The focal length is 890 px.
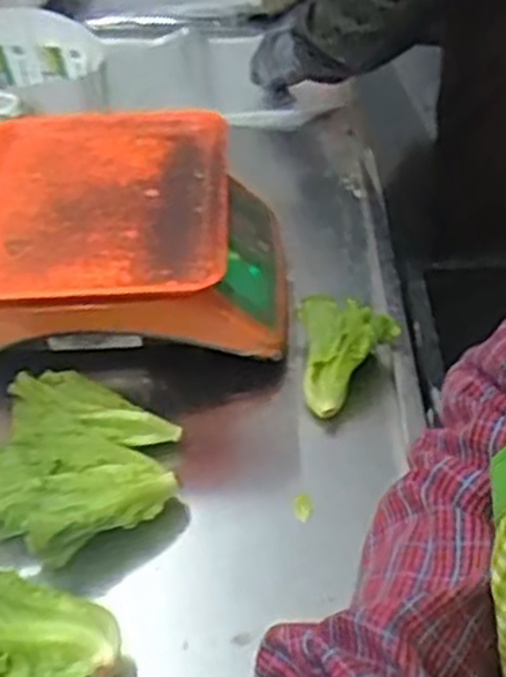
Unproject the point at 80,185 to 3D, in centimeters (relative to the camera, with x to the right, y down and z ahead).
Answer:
(-16.6, -14.7, 88.2)

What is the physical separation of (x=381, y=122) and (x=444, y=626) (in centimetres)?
135.2

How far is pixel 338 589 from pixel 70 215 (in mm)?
422

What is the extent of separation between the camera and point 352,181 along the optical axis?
106.8 centimetres

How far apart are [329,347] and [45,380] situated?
24.5 cm

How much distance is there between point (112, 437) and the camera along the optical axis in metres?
0.735

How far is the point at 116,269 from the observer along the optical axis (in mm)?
748

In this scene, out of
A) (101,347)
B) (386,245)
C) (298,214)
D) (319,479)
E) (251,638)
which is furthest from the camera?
(298,214)

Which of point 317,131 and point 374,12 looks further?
point 317,131

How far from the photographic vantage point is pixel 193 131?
94.3cm

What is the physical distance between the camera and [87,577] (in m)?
0.660

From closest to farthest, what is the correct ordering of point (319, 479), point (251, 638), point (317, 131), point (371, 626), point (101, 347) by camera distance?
point (371, 626)
point (251, 638)
point (319, 479)
point (101, 347)
point (317, 131)

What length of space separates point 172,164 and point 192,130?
0.260 ft

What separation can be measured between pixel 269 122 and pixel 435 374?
0.568m

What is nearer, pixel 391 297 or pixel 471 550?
pixel 471 550

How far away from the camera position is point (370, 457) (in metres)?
0.720

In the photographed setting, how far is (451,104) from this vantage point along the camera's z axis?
1.162m

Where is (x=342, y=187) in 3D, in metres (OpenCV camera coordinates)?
(0.108, -0.182, 1.074)

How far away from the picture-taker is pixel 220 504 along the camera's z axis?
2.361 ft

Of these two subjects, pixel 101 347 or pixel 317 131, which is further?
pixel 317 131

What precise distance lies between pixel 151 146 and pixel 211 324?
0.236m

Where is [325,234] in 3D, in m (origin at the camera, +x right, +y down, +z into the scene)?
(0.082, -0.116, 0.997)

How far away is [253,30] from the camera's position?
1.482 m
